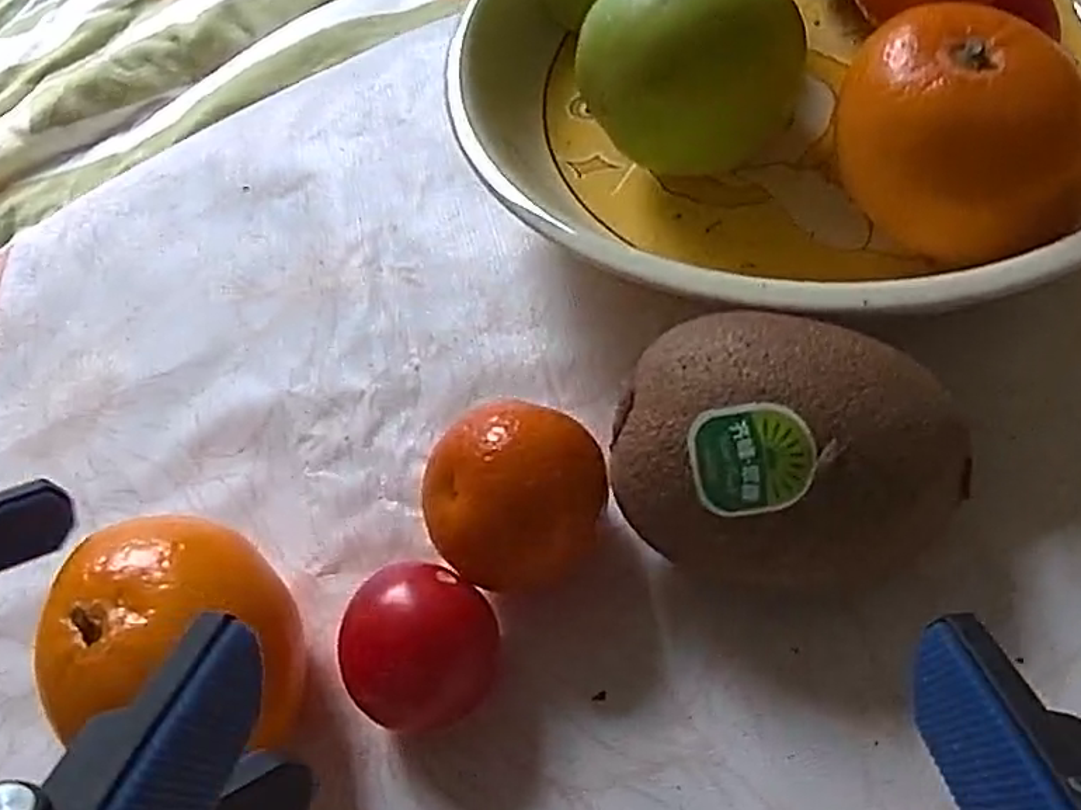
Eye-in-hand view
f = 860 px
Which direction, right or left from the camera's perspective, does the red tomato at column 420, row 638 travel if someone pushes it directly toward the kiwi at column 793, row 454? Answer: Right.
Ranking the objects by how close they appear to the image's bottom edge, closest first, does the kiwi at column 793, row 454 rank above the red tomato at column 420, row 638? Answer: No.
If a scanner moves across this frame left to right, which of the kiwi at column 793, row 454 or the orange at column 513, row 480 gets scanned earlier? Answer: The orange.
